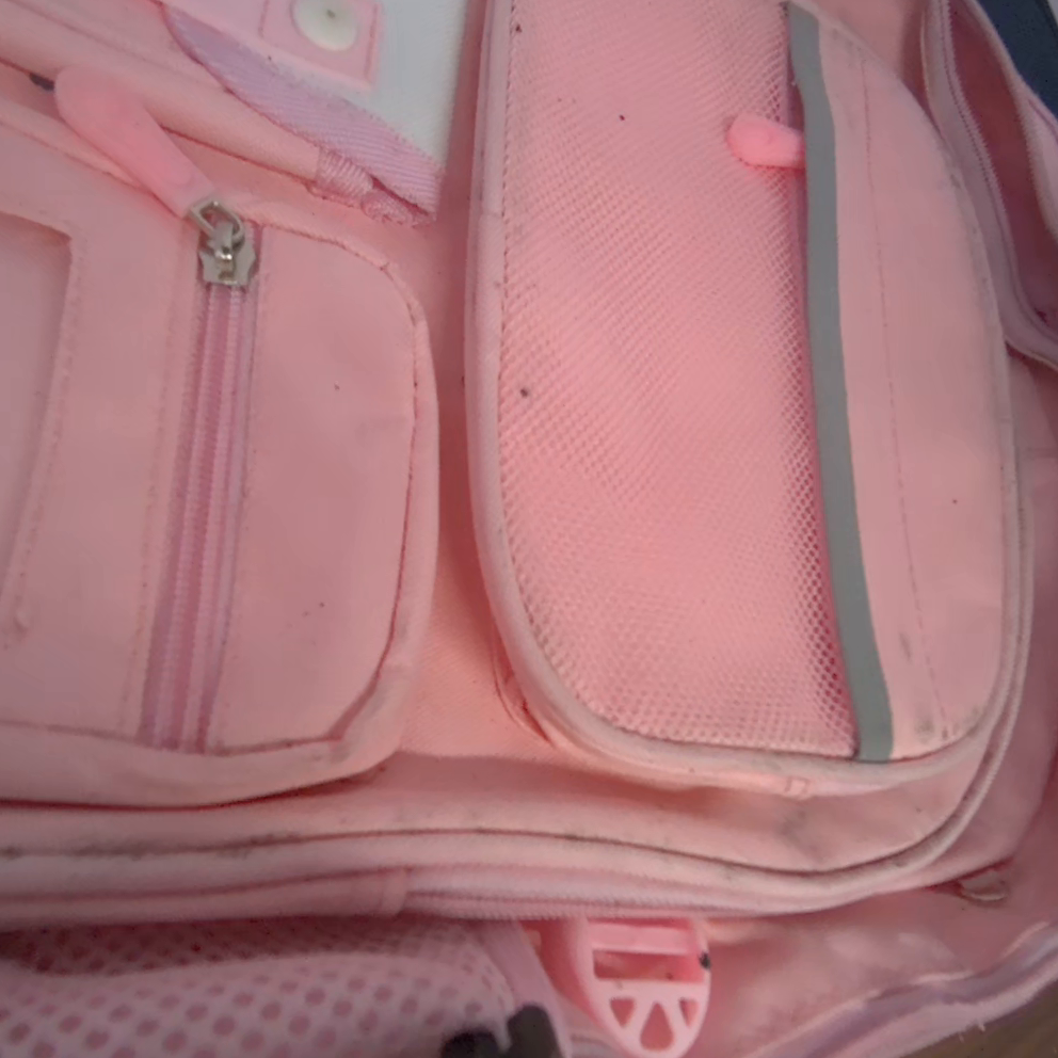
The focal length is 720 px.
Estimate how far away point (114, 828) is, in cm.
9.7
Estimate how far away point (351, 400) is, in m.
0.125
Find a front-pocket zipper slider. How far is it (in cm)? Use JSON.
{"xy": [100, 110], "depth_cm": 11.8}
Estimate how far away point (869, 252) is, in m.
0.193
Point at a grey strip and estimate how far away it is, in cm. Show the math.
Position in the image: (804, 34)
Endpoints: (798, 7), (871, 762)
Size in the image = sqrt((871 - 798)^2 + (762 - 7)^2) = 759 px
Real size ≈ 20.1 cm
Distance from the camera = focal length * real size / size in the image = 720 * 20.1 / 759 = 19.1 cm
